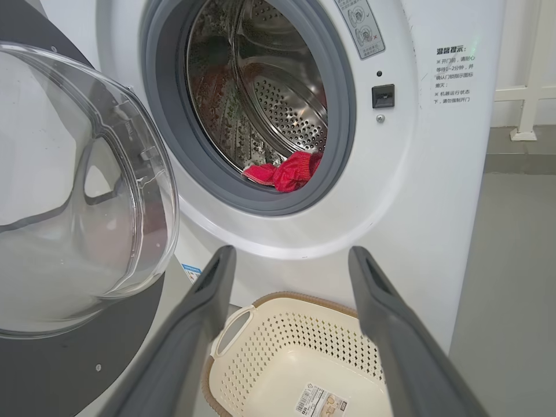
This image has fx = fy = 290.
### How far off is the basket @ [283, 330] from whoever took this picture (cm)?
57.4 cm

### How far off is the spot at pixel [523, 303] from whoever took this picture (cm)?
55.6 cm

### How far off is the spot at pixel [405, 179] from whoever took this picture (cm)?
32.1 cm

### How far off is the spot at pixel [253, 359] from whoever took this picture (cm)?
53.5 cm

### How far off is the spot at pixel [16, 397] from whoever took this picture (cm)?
23.0 cm

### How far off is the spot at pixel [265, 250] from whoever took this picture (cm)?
52.7 cm

